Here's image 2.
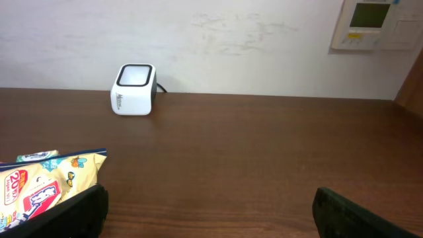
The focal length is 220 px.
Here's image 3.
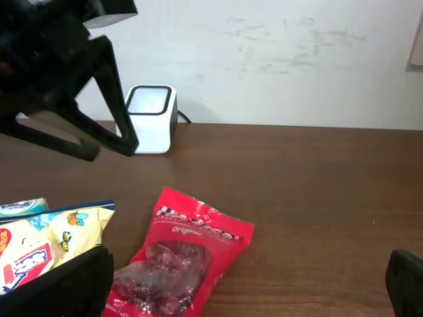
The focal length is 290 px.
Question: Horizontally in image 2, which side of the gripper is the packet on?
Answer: left

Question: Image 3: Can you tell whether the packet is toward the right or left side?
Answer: left

